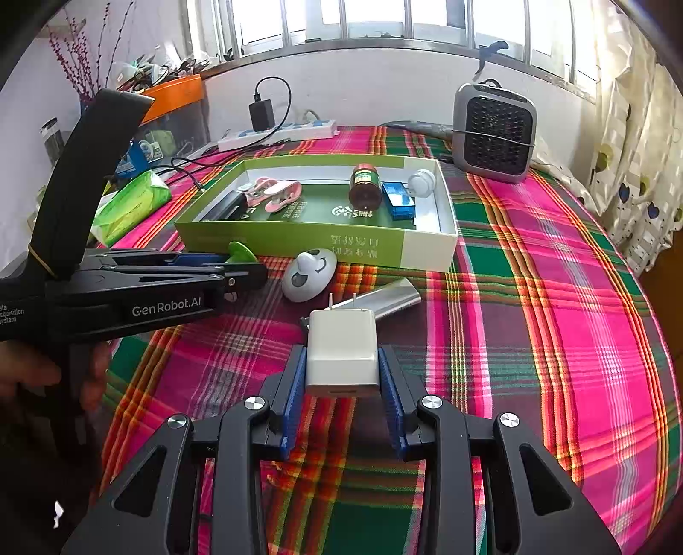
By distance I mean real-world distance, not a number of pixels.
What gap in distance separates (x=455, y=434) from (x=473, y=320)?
0.365ft

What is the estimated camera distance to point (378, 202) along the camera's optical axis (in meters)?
0.237

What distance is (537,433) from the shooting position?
9.8 cm

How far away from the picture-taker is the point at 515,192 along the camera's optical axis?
0.276 metres

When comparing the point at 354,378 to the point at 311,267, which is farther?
the point at 311,267

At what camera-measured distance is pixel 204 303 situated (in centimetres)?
10.7

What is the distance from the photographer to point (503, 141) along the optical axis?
25.2cm

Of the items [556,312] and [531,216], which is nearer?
[556,312]

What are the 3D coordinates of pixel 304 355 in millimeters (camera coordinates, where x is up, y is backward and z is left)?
(-30, -111, 15)

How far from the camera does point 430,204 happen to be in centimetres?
24.9

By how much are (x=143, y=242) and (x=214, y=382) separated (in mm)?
235

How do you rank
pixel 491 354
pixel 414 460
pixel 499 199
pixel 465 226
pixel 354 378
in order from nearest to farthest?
pixel 414 460 < pixel 354 378 < pixel 491 354 < pixel 465 226 < pixel 499 199

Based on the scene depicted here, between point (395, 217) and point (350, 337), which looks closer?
point (350, 337)

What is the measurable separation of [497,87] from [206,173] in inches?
18.48

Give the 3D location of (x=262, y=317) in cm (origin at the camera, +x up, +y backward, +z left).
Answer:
(-2.1, -17.1, 5.2)

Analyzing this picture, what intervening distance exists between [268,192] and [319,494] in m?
0.245

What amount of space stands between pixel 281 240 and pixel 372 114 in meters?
0.484

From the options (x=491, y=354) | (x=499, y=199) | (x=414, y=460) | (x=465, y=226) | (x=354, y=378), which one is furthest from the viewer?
(x=499, y=199)

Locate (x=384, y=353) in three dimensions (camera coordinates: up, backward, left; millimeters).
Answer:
(-29, -109, -19)

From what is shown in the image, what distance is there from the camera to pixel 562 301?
0.512 feet

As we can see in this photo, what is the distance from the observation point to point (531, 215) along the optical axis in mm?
238

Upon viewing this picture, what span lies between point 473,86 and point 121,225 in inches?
20.11

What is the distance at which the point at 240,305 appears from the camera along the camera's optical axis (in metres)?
0.179
